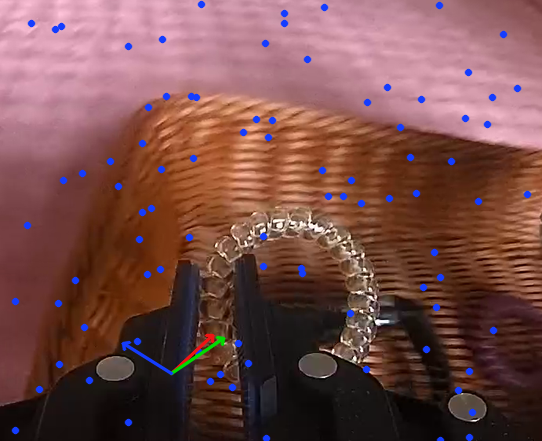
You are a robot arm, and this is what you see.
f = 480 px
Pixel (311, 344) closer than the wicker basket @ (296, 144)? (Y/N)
Y
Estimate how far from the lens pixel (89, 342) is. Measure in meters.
0.137
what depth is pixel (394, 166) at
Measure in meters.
0.240
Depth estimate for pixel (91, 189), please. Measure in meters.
0.248
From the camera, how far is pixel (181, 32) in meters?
0.392
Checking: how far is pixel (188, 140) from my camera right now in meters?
0.223
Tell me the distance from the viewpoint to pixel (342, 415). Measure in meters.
0.075
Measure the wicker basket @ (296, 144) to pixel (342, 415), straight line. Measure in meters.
0.172
